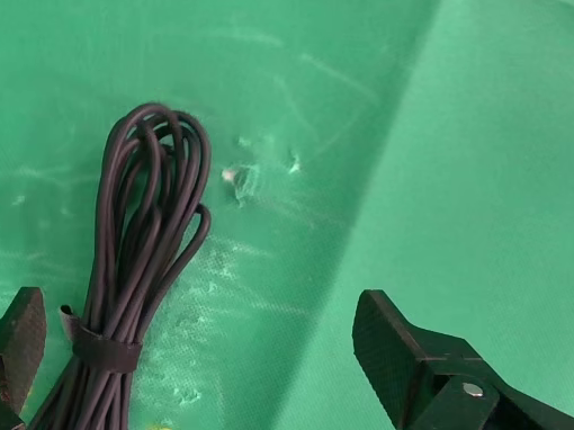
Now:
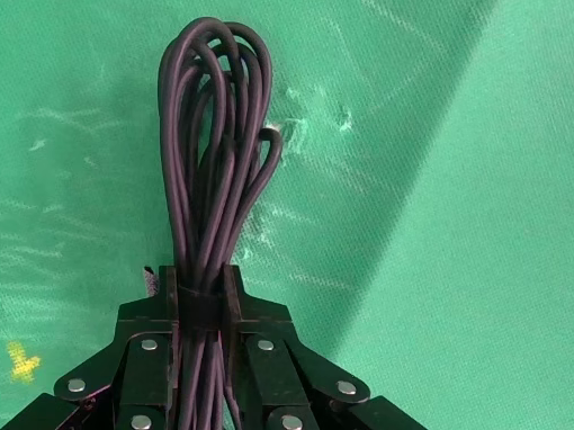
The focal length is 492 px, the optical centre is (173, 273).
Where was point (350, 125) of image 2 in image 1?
[298, 167]
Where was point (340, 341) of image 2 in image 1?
[300, 360]
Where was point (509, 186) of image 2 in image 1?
[447, 214]
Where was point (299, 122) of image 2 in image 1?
[252, 167]
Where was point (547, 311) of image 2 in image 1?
[490, 324]
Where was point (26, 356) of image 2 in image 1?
hidden
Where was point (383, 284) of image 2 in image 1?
[336, 307]
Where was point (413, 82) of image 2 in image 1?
[353, 127]
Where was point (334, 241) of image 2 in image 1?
[290, 271]
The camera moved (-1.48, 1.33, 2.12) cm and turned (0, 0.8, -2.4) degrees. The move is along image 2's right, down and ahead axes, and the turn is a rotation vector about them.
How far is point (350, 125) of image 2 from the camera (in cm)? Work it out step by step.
Match in image 1: (298, 167)
Lens distortion: small
Without the rotation = (298, 167) rotated by (0, -0.8, 2.4) degrees = (295, 173)
Disparity in x = 295 - 350 = -55 px
Pixels from centre = 295 - 173 = 122 px
Depth = (focal length · move right - pixels from centre · move ahead) / disparity = (492 · (-1.48) - 122 · 2.12) / (-55) = (-728.16 - 258.64) / (-55) = -986.8 / (-55) = 17.9 cm
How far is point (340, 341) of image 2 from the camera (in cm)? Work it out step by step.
Match in image 1: (300, 360)
Lens distortion: small
Without the rotation = (300, 360) rotated by (0, -0.8, 2.4) degrees = (289, 365)
Disparity in x = 289 - 340 = -51 px
Pixels from centre = 289 - 173 = 116 px
Depth = (focal length · move right - pixels from centre · move ahead) / disparity = (492 · (-1.48) - 116 · 2.12) / (-51) = (-728.16 - 245.92) / (-51) = -974.08 / (-51) = 19.1 cm
